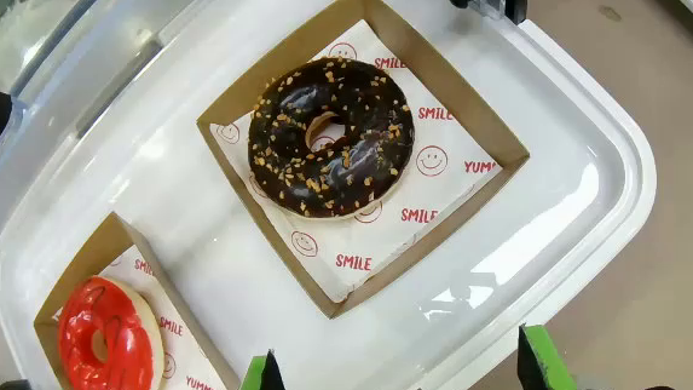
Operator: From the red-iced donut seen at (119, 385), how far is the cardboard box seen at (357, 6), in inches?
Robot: My estimate is 11 inches.
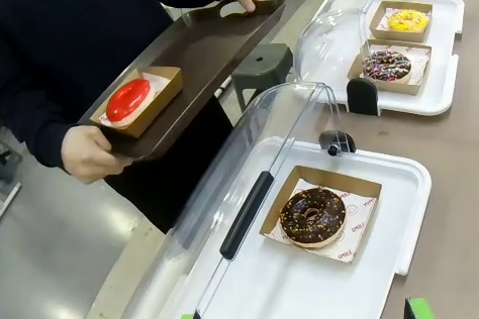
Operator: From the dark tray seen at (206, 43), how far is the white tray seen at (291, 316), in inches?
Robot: My estimate is 19 inches.
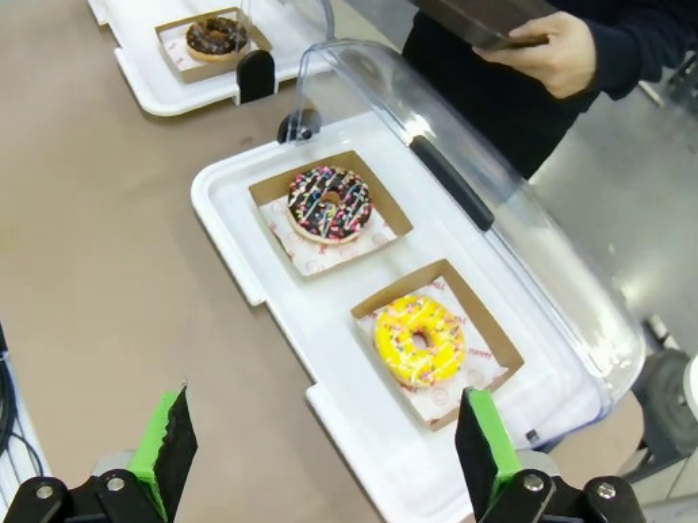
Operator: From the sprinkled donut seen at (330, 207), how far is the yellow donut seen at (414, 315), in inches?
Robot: My estimate is 6 inches.
